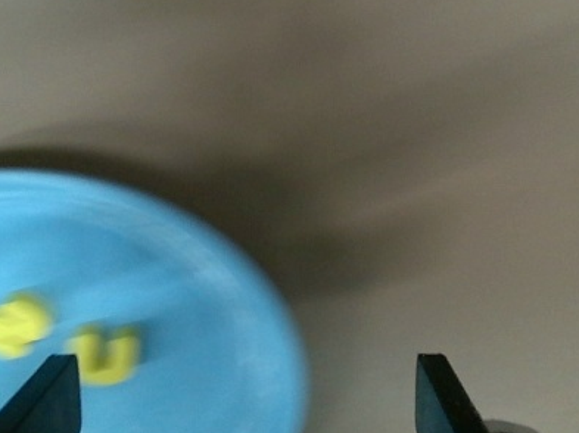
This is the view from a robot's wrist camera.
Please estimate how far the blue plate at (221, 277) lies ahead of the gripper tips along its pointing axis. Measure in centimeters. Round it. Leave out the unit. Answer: 4
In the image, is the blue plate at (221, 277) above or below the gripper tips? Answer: above
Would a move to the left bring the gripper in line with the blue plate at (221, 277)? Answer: yes
